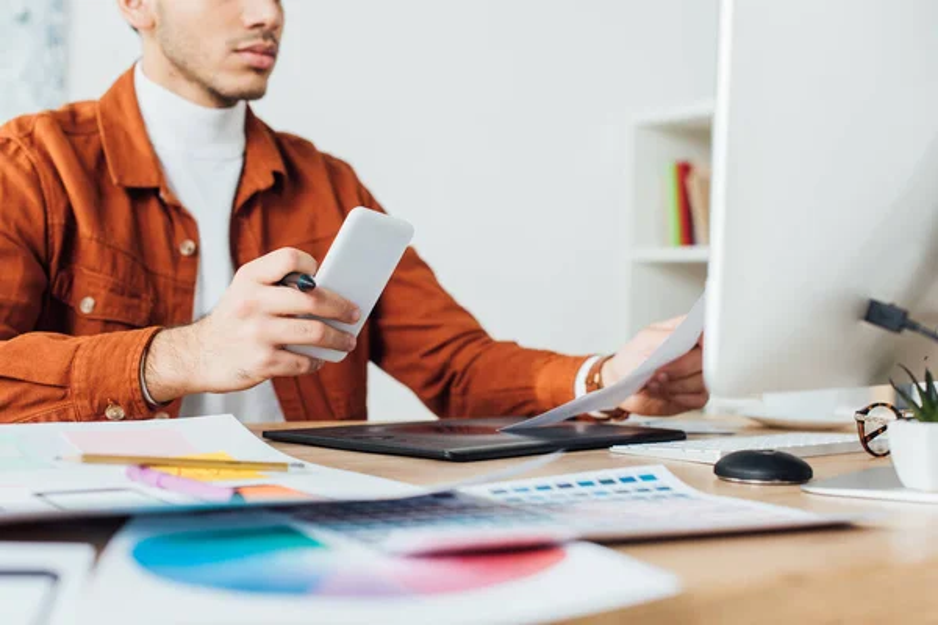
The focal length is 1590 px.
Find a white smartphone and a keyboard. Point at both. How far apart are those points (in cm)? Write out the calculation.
White smartphone: pixel (360, 267), depth ≈ 133.7 cm
Keyboard: pixel (740, 444), depth ≈ 138.3 cm
Offset in the image plane ≈ 36.1 cm
Depth offset = 138.3 - 133.7 = 4.6 cm
Total distance = sqrt(offset in the image plane^2 + depth offset^2) = sqrt(36.1^2 + 4.6^2) = 36.4 cm
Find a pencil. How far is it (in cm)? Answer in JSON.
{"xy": [186, 463], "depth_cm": 106.2}
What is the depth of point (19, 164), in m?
1.91
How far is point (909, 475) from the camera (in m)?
1.13
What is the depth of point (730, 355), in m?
1.11
